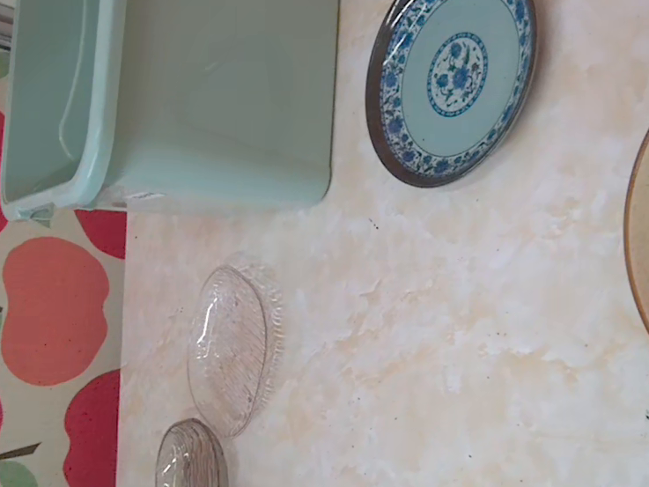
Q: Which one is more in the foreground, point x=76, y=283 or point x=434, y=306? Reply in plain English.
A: The nearer one is point x=434, y=306.
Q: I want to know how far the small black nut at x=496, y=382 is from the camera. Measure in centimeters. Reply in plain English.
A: I'd need a view that shows the small black nut, and this one doesn't.
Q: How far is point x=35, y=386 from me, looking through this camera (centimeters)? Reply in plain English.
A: Estimated at 84.5 cm.
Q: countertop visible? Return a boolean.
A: True
